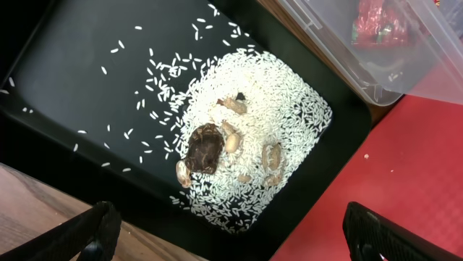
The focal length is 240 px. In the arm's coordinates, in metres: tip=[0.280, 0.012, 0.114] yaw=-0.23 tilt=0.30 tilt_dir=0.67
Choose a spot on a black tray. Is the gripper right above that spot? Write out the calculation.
Black tray: at (55, 90)
Spot straight below the gripper: (208, 147)
Gap right in the picture ≈ -0.116 m
Gap up in the picture ≈ 0.044 m
Picture right, in the arm's axes = (cos(yaw), sin(yaw)) = (cos(-0.23), sin(-0.23)) = (0.974, -0.228)
Picture up, in the arm's axes = (-sin(yaw), cos(yaw)) = (0.228, 0.974)
Move = gap right × picture right + gap up × picture up = -0.116 × (0.974, -0.228) + 0.044 × (0.228, 0.974) = (-0.103, 0.069) m
Target = tip + move = (0.280, 0.012) + (-0.103, 0.069) = (0.177, 0.081) m
Length of the move = √((-0.103)² + 0.069²) = 0.124 m
Lined up (within 0.02 m)? 0.124 ≥ 0.02, so no
